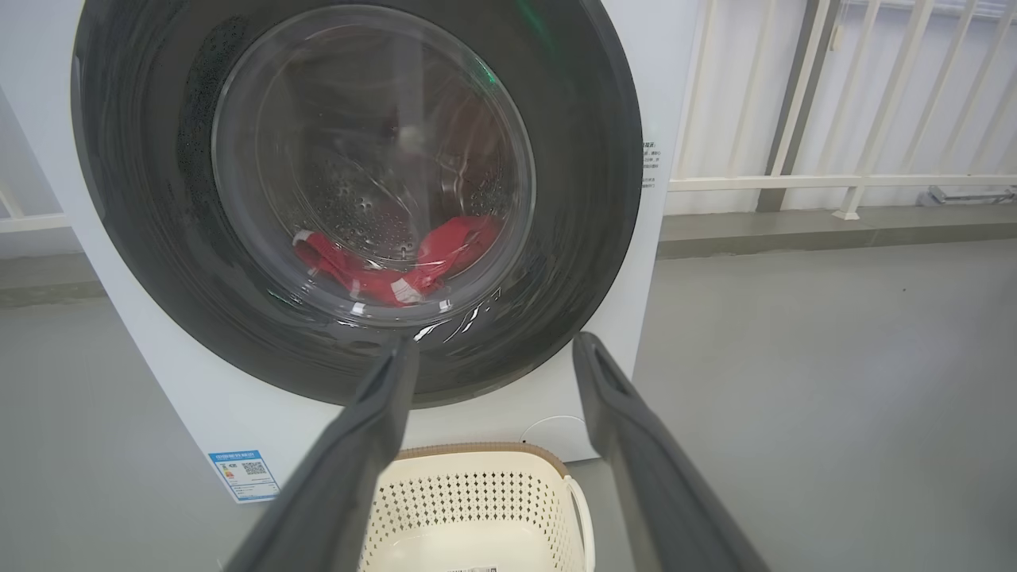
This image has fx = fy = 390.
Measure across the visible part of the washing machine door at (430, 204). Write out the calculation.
Real span ≈ 46.5 cm
Edge pixels: (94, 204), (638, 204)
Span in pixels = 638 − 94 = 544 px
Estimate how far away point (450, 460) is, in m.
0.53
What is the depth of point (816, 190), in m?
1.35
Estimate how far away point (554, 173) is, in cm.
39.0
